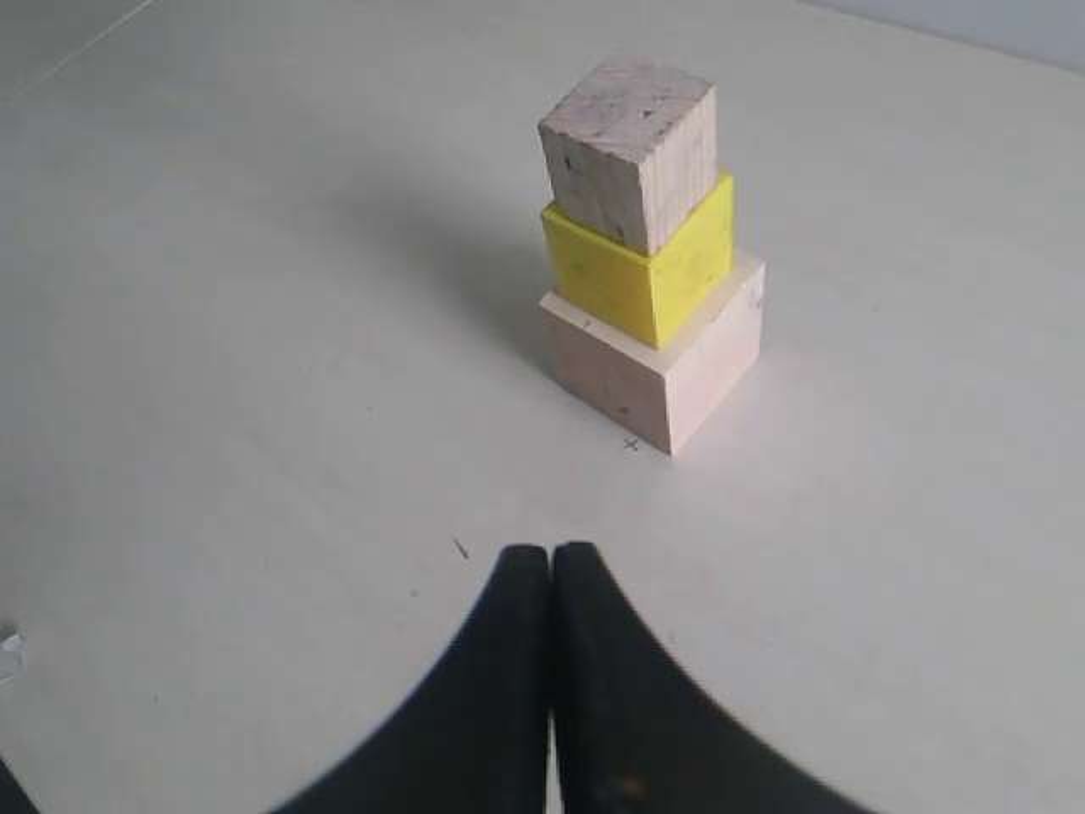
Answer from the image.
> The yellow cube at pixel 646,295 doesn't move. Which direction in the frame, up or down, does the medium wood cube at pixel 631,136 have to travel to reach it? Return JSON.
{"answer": "down"}
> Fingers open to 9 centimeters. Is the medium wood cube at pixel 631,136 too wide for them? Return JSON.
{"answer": false}
